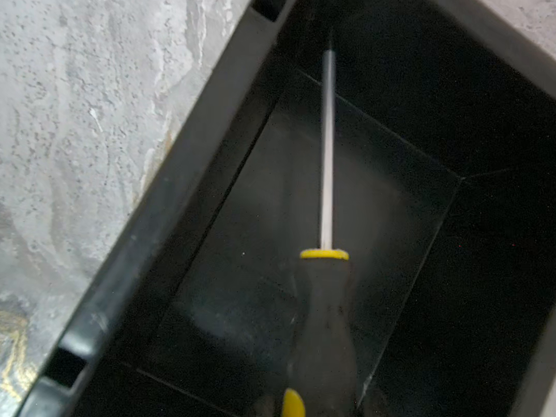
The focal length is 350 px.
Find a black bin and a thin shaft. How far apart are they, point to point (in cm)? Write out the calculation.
Black bin: at (179, 315), depth ≈ 15.3 cm
Thin shaft: at (330, 55), depth ≈ 11.8 cm
Gap across the image ≈ 11.3 cm
Depth gap = 15.3 − 11.8 = 3.5 cm
Total distance = √(gap across the image² + depth gap²) = √(11.3² + 3.5²) = 11.8 cm
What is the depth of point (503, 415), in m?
0.103
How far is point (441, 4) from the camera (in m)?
0.103
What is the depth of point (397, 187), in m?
0.174
